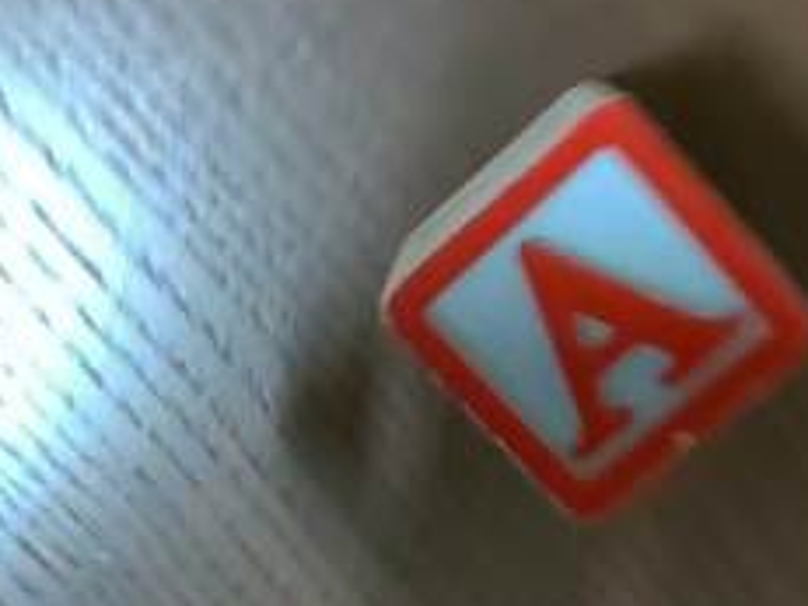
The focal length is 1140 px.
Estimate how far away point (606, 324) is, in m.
0.10
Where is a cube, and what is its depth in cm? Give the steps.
Pixel: (592, 303)
Edges: (474, 416), (719, 197)
Span in pixels = sqrt((719 - 474)^2 + (416 - 197)^2) = 329 px
True span ≈ 3.0 cm
Depth = focal length * true span / span in pixels = 1140 * 3.0 / 329 = 10.4 cm
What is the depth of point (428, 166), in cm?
13.2
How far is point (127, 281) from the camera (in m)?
0.14
